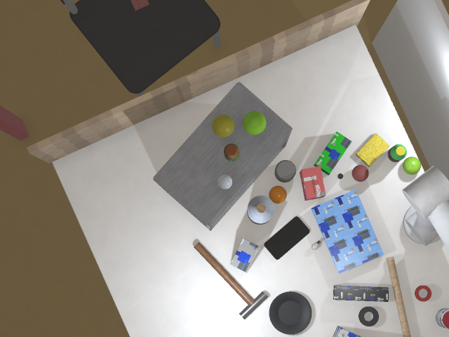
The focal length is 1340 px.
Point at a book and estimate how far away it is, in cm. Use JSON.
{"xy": [347, 231], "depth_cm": 451.0}
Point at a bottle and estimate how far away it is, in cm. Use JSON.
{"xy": [260, 210], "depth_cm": 423.7}
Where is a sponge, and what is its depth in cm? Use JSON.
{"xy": [372, 149], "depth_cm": 453.3}
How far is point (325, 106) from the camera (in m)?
4.569
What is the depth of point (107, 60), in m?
5.066
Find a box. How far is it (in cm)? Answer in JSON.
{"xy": [312, 183], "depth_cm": 440.0}
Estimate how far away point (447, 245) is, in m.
4.024
